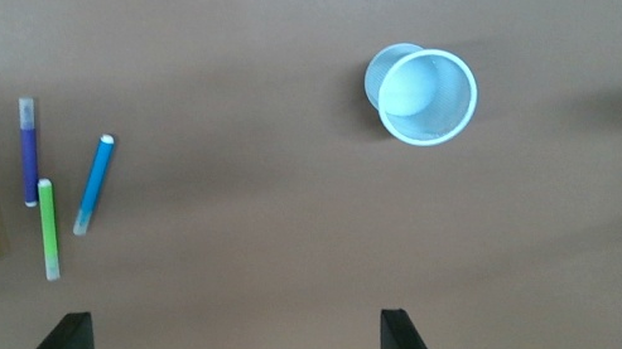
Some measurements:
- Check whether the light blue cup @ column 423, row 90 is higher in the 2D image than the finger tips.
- yes
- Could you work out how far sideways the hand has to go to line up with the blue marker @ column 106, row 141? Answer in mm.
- left: 174 mm
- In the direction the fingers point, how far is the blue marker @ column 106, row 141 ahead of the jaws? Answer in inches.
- 15.9 in
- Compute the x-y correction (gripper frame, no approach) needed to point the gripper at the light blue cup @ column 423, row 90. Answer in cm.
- right: 18.3 cm / up: 7.4 cm
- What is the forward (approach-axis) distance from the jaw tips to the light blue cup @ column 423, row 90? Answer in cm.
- 38.2 cm
